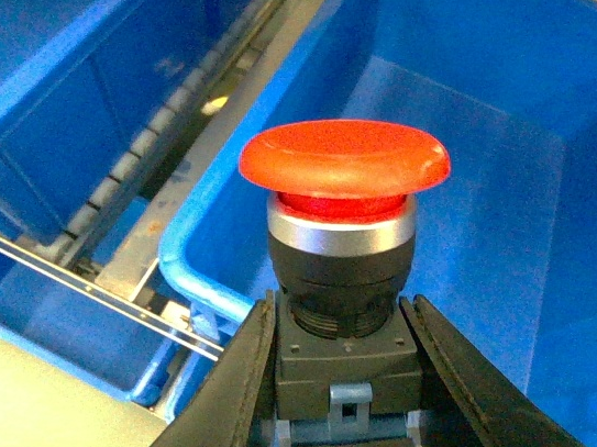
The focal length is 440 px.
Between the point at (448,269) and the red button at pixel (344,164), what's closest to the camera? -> the red button at pixel (344,164)
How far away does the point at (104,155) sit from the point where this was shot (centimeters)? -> approx. 42.7 cm
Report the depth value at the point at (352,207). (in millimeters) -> approx. 77 mm
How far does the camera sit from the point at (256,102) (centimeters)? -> approx. 31.6 cm
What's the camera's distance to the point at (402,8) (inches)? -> approx. 20.3 in
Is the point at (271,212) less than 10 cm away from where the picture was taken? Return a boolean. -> true
